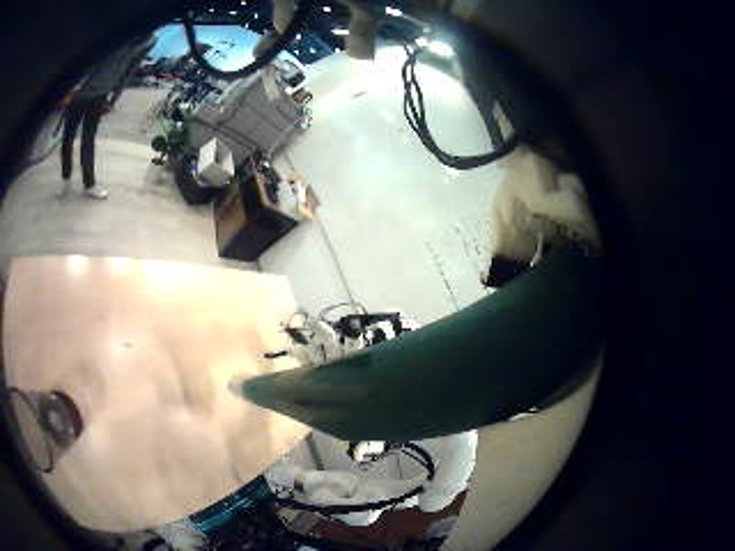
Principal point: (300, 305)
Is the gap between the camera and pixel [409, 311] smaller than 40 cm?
no

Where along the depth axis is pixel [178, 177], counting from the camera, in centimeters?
around 128.2 cm

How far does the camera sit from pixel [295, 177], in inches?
around 50.6 in

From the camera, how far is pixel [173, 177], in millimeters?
around 1308 mm

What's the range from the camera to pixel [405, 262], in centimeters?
around 98.2 cm

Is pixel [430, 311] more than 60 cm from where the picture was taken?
yes

